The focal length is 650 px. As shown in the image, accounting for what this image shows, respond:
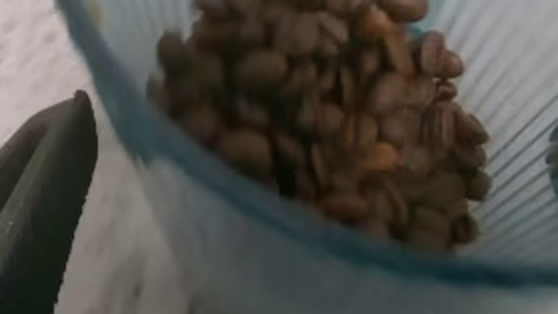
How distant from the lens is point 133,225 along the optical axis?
0.161m

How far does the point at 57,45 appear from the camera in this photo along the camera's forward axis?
182mm

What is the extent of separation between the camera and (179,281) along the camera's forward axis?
0.511 feet

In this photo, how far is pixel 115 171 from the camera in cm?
16.7

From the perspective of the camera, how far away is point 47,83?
0.176m
